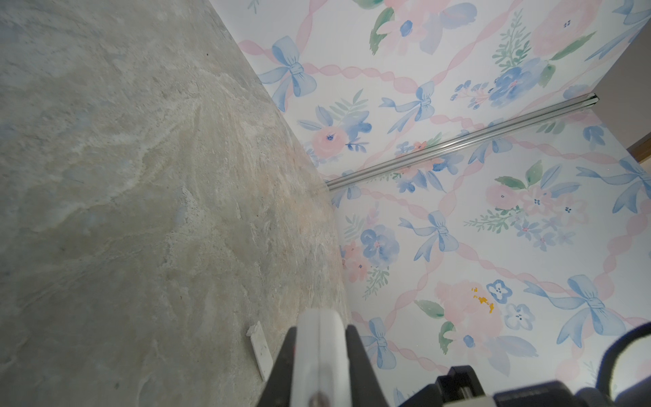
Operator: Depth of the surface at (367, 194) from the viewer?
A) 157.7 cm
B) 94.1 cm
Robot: B)
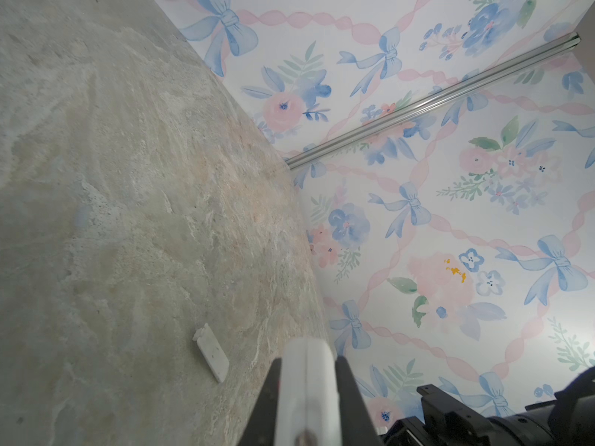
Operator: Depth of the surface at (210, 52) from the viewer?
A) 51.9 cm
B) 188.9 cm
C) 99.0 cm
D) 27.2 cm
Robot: A)
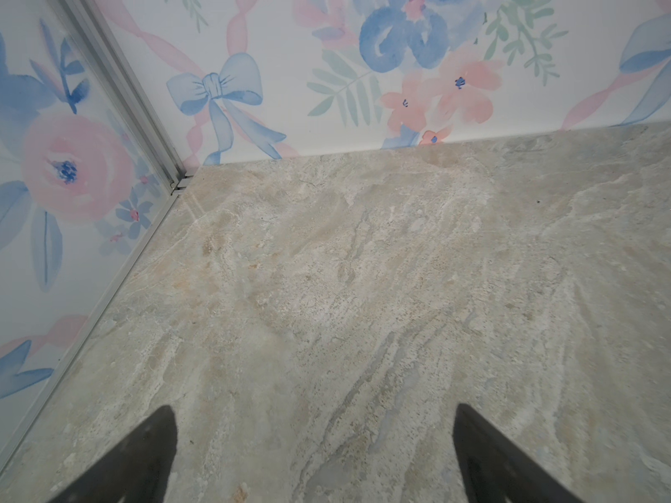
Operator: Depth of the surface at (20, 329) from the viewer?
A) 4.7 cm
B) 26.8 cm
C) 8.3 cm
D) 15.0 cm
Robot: B)
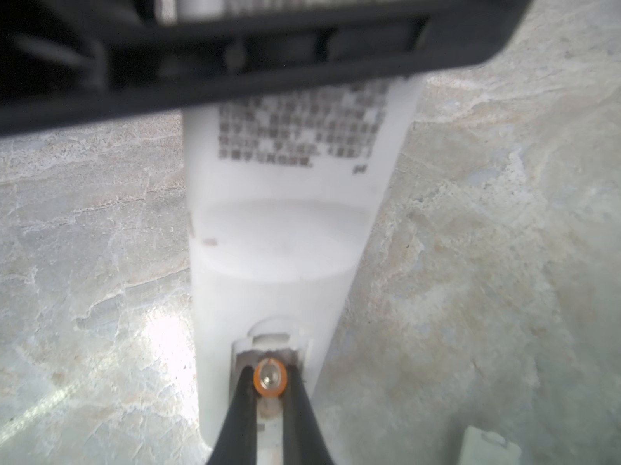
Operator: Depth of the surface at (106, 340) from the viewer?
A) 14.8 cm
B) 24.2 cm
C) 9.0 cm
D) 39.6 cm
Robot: A)
